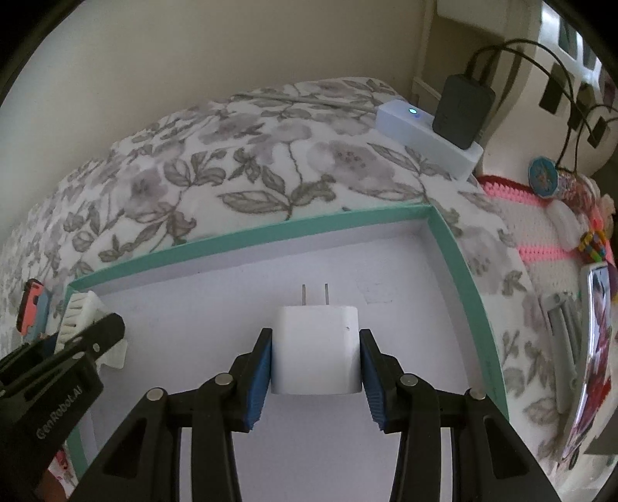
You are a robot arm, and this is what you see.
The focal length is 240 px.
What's the depth to the point at (352, 168)?
Answer: 19.3 cm
Which of the point at (332, 317) and the point at (380, 209) is the camera farther from?
Answer: the point at (380, 209)
What is the depth separation between the point at (331, 330) and the point at (148, 222), the farther of the two?
Answer: 7.6 cm
I want to know how far the point at (126, 155) is from the camera.
Answer: 24.2 cm
